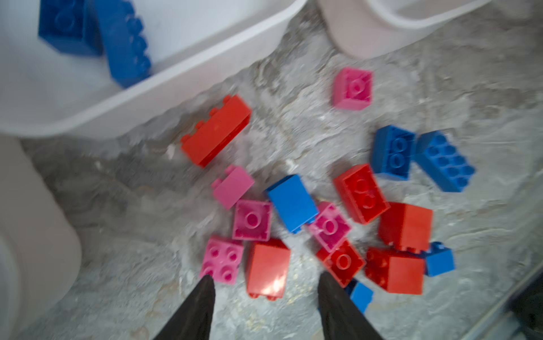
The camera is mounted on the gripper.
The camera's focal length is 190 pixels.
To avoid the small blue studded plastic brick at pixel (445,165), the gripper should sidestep left.
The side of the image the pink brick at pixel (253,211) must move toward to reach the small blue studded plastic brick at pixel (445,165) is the right.
